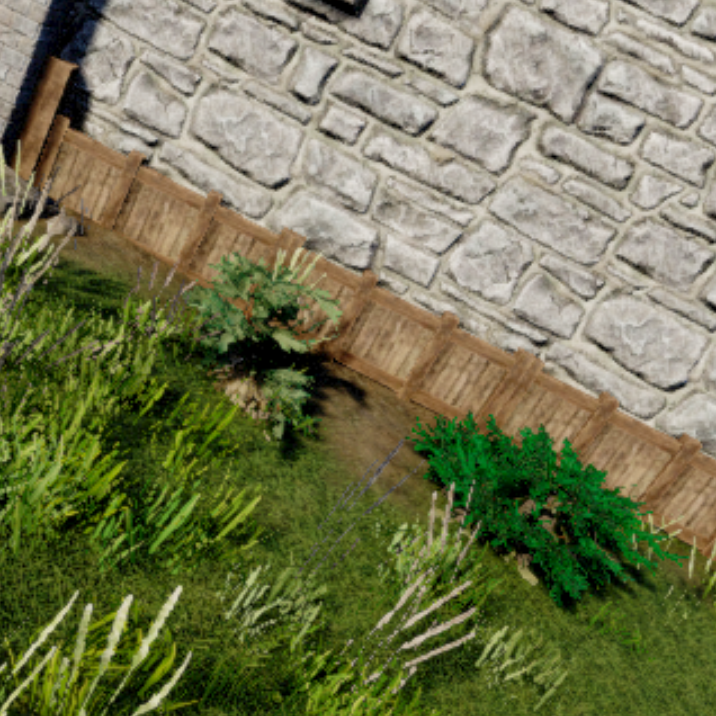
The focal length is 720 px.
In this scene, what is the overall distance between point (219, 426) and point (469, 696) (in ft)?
7.95

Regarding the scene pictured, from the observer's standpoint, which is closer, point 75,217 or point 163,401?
point 163,401

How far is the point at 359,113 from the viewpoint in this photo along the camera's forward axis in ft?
25.2

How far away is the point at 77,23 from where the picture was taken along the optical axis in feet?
24.0

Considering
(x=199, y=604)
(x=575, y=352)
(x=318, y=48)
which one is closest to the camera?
(x=199, y=604)

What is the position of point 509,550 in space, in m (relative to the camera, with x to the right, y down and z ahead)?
(1.26, 1.61, 6.79)

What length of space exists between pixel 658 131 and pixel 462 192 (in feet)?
6.68

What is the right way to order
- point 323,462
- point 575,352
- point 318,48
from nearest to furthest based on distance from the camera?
1. point 323,462
2. point 318,48
3. point 575,352

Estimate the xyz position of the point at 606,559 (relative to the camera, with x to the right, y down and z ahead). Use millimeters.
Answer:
(2068, 1663, 6859)

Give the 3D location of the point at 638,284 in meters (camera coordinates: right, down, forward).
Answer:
(3.00, -0.87, 8.36)

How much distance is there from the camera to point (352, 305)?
8273 millimetres

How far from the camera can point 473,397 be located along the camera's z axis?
8738 millimetres

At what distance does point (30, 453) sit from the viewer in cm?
401

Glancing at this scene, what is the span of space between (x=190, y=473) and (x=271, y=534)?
35.3 inches

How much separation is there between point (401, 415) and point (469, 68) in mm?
3819

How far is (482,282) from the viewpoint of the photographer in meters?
8.39

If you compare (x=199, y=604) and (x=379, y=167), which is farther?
(x=379, y=167)

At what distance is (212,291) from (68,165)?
2924mm

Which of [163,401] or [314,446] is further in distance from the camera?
[314,446]

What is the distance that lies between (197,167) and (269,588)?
4.94 metres

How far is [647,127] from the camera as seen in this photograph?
7706 mm

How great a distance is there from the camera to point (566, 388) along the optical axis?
863 cm

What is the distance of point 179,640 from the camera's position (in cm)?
413
